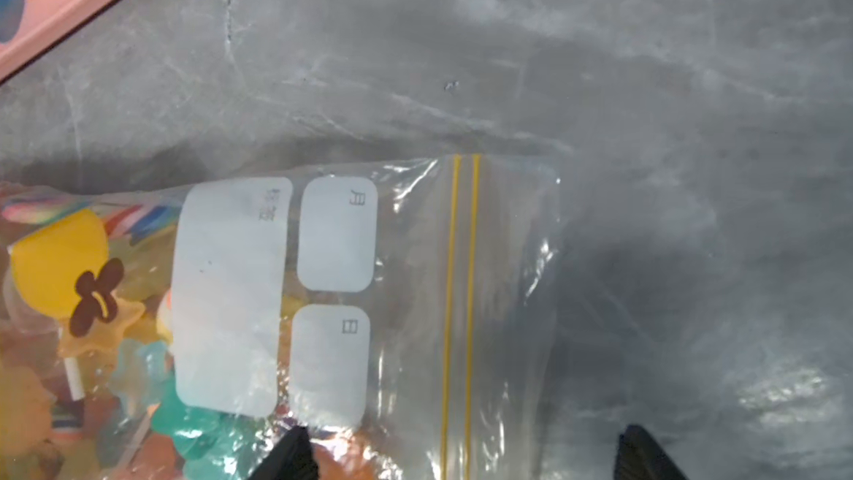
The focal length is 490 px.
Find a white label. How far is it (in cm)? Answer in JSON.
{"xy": [341, 200], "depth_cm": 13.2}
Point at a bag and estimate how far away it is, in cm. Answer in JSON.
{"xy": [131, 334], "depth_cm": 13.3}
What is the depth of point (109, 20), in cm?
17.4
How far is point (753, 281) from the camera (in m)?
0.12
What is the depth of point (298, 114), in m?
0.15
